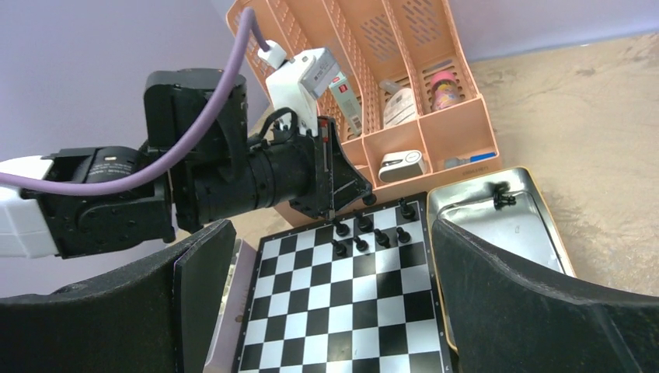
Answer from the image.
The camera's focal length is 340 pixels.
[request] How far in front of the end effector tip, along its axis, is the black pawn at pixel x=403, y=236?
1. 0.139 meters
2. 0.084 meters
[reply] 1
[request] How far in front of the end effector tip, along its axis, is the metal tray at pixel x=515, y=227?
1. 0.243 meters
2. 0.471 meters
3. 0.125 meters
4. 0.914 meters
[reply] 3
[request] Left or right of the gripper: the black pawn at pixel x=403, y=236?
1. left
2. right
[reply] 2
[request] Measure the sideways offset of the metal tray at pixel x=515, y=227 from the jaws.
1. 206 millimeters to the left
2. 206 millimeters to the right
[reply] 2
